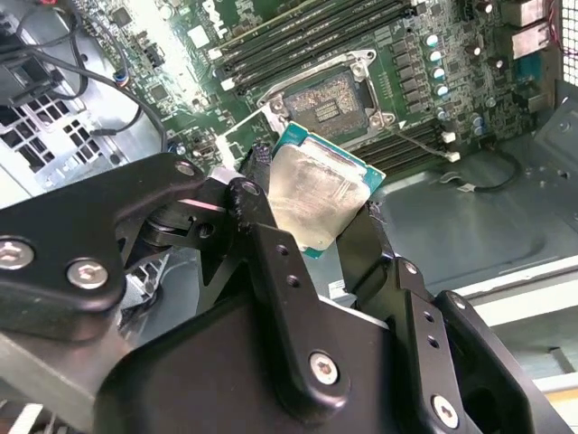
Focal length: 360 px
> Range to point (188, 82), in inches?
11.5in.
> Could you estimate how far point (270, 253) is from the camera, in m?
0.084m.
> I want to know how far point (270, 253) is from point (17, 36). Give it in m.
0.264m.
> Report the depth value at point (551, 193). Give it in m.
0.252m.
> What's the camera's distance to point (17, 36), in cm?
23.5cm.
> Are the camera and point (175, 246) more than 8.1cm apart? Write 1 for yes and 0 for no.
1
